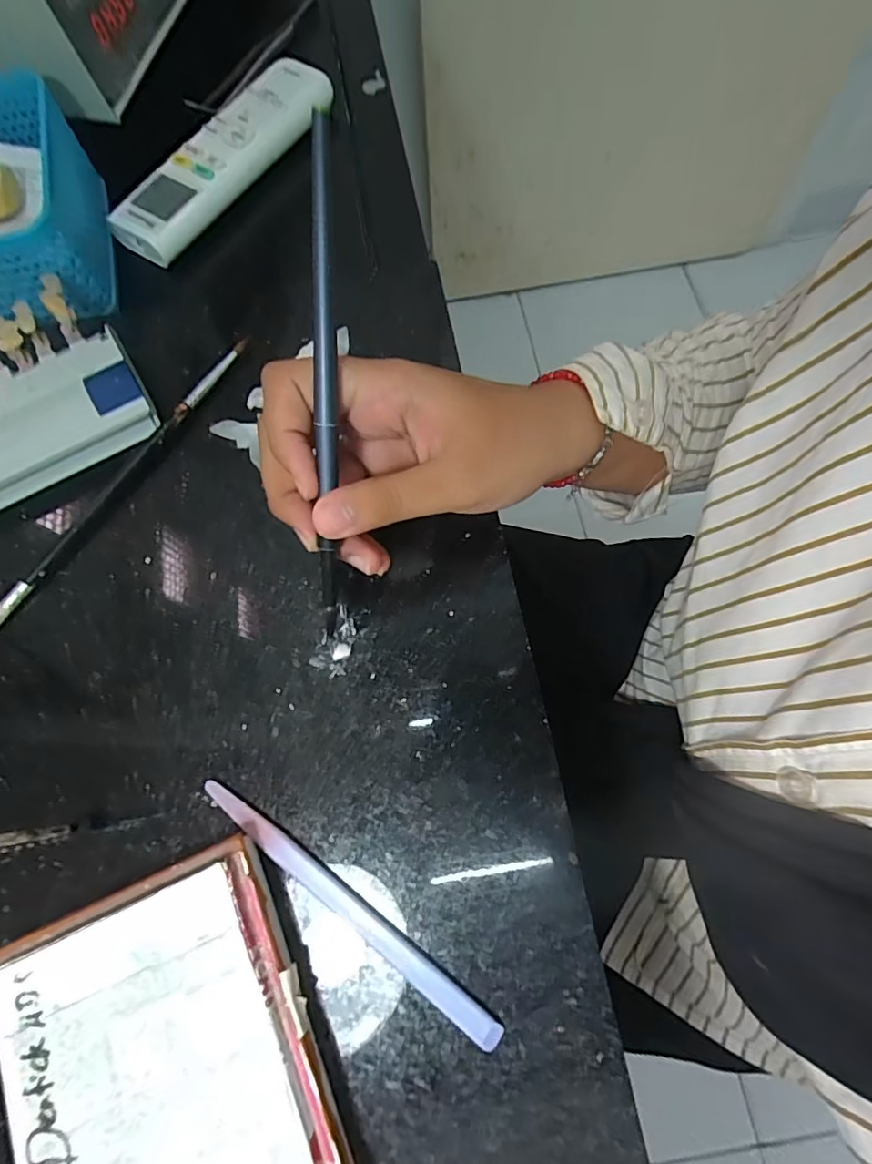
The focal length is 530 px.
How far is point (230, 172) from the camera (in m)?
0.332
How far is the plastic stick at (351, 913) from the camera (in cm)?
20.1
